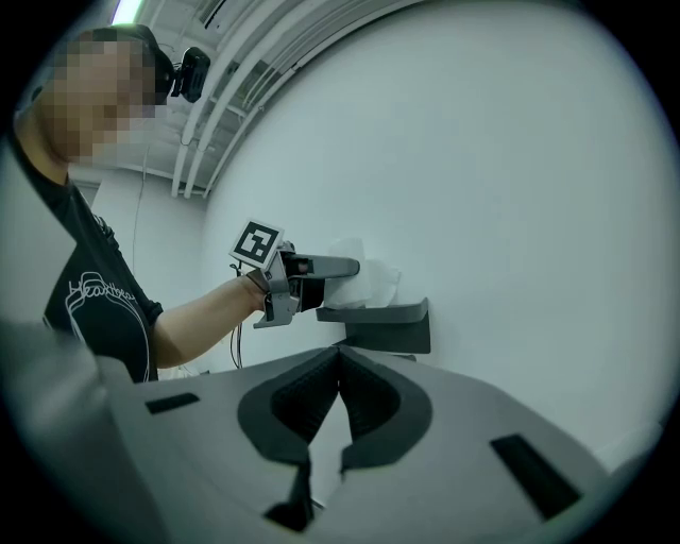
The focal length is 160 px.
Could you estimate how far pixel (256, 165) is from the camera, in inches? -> 29.1 in or so.
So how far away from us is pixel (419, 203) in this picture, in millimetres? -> Approximately 261 mm.
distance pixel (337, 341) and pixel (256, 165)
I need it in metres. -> I get 0.959 m.
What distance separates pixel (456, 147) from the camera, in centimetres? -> About 21.8 cm.
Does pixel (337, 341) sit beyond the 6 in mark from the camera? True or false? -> true
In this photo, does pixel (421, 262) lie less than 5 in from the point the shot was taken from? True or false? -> false
